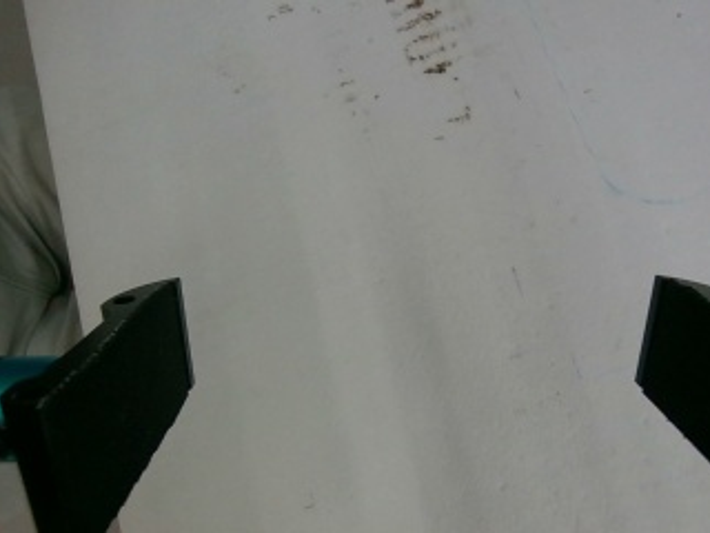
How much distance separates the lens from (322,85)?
287 mm

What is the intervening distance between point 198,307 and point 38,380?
209 mm

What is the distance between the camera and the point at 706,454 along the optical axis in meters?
0.081

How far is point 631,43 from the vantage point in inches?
10.79

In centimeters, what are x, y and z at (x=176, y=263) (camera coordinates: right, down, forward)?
(-10.1, -0.2, 27.5)

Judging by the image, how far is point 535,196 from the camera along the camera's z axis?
262 millimetres

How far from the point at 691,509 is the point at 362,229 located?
0.693 ft

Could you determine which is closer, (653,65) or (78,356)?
(78,356)

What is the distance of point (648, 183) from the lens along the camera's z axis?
0.847 ft

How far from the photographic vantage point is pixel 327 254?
267mm

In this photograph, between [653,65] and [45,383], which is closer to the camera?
[45,383]

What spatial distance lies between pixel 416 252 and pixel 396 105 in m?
0.088

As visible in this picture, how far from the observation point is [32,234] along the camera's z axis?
1.459 feet

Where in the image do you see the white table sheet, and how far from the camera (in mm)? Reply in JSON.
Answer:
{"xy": [389, 200], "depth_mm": 270}

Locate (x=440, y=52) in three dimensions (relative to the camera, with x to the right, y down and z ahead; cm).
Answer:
(5.1, -12.7, 28.4)

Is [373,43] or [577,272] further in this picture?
[373,43]

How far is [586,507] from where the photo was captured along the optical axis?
231mm

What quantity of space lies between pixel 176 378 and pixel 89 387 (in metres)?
0.027
